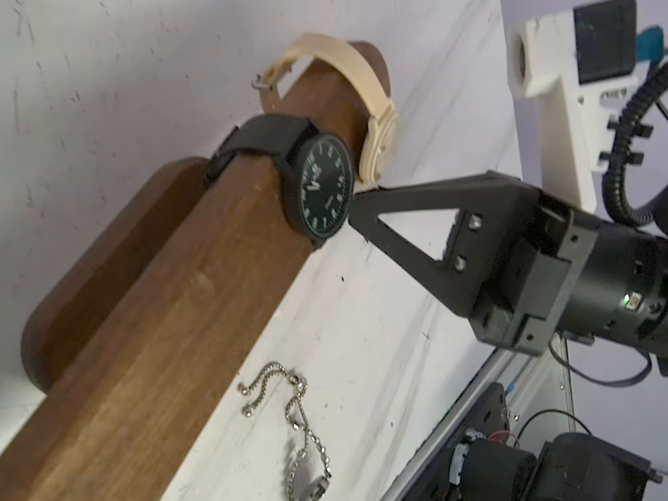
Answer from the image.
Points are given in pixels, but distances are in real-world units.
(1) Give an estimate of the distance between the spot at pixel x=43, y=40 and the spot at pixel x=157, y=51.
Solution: ~5.2 centimetres
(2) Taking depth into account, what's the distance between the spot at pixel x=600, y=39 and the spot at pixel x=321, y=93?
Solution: ~12.5 centimetres
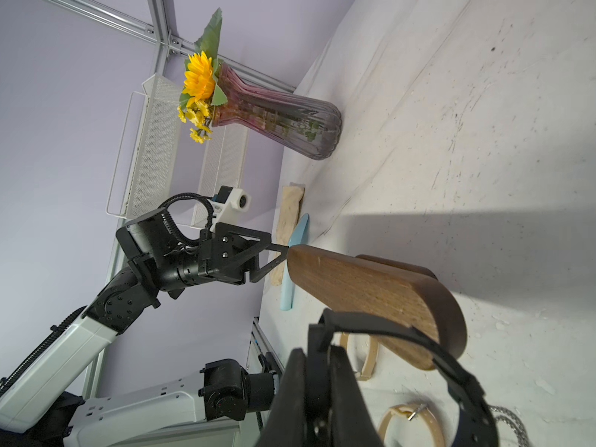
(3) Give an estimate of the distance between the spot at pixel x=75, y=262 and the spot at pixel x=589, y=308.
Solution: ~91.9 centimetres
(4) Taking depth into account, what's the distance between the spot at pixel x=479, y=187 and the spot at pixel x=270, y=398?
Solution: ~51.4 centimetres
